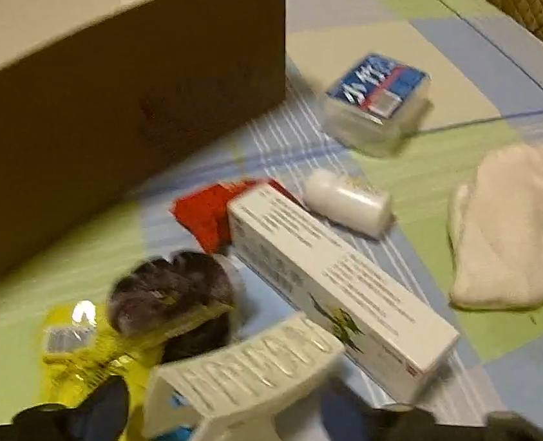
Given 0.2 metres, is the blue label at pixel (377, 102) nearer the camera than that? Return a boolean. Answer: false
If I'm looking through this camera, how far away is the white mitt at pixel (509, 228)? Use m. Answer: ~0.228 metres
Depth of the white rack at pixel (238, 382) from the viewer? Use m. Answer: ~0.159 metres
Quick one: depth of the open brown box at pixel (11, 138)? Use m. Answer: ~0.216 metres
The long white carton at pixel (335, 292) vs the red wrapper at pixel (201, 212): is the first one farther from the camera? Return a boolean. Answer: false
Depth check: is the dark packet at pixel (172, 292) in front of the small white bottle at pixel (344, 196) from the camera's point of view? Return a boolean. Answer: true
